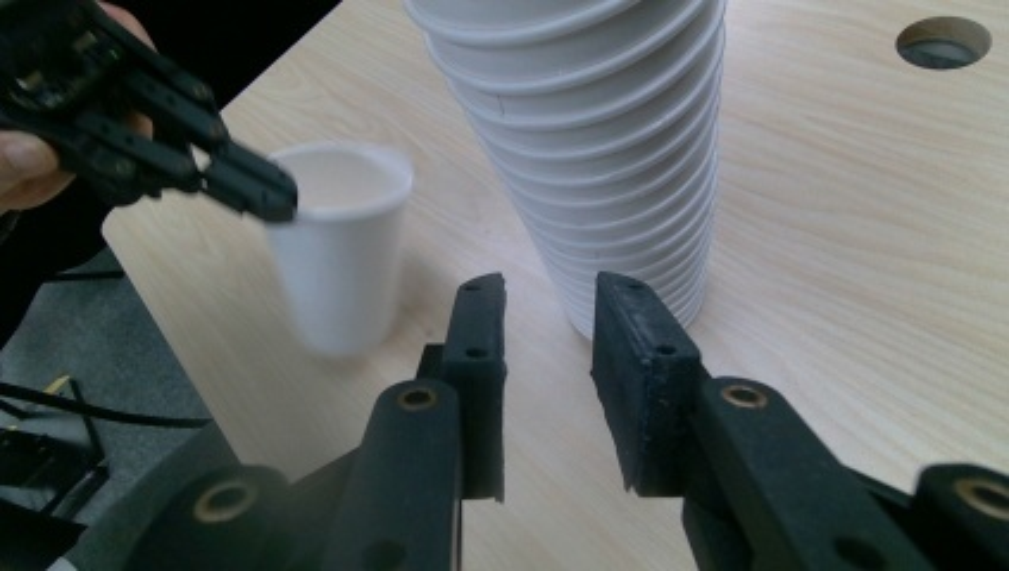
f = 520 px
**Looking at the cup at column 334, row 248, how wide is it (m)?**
0.071 meters.

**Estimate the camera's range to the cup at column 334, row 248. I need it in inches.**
10.8 inches.

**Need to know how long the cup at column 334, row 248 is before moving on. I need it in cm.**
13.7 centimeters.

